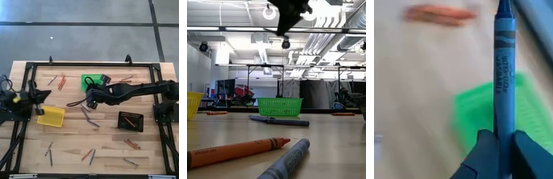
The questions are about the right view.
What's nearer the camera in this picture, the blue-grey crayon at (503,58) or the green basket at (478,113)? blue-grey crayon
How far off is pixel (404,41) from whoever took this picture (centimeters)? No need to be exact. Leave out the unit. 37
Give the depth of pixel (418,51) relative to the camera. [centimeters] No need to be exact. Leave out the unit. 37
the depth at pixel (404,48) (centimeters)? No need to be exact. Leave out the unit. 37
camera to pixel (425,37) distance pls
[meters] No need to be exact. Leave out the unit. 0.39
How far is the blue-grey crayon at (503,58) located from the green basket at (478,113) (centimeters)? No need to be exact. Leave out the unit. 27
